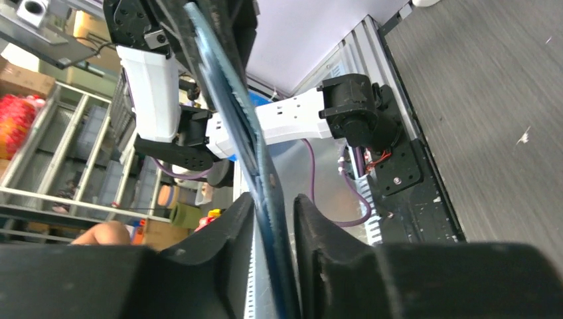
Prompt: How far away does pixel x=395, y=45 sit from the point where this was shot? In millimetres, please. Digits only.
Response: 533

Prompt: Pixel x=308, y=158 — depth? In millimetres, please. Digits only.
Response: 652

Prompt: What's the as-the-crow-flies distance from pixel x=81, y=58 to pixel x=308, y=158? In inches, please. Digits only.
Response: 20.8

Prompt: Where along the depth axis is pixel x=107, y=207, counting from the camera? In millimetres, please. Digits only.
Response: 3264

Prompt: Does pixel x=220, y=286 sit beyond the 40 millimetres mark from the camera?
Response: yes

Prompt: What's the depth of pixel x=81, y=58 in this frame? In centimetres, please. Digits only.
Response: 60.1

